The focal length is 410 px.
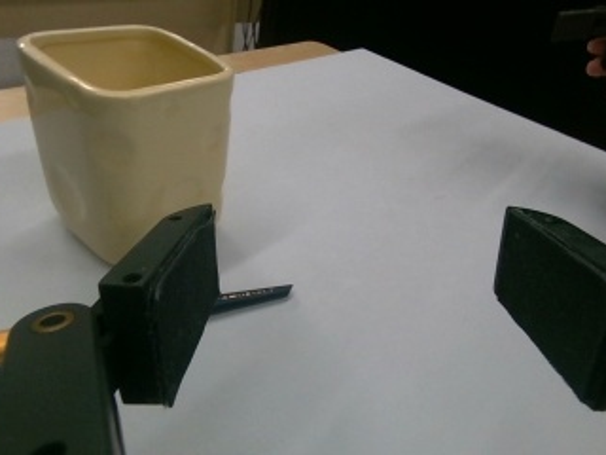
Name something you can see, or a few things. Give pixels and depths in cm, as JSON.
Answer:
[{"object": "brush handle", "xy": [250, 296], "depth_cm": 24.2}, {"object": "cream cup", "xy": [131, 133], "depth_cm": 18.6}]

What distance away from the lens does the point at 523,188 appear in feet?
1.376

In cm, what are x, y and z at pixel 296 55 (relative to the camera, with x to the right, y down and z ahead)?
(-1.0, -28.0, 67.1)

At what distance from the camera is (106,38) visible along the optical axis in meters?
0.234

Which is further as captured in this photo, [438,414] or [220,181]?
[220,181]

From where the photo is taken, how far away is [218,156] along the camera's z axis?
0.785 feet

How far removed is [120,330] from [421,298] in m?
0.234

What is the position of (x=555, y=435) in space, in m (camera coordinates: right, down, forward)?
(0.136, 0.112, 0.215)

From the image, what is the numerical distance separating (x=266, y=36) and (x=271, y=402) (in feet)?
5.260

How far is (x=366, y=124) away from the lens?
46.7 cm

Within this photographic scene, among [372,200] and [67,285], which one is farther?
[372,200]

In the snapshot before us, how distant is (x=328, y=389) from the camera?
21.2 cm

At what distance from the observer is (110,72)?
0.806 feet

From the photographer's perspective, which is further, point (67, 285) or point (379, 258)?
point (379, 258)

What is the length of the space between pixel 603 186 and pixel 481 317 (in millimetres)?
310

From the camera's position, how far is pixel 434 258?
30.9 cm

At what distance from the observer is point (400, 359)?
0.235m

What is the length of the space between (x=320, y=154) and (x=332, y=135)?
0.045 m
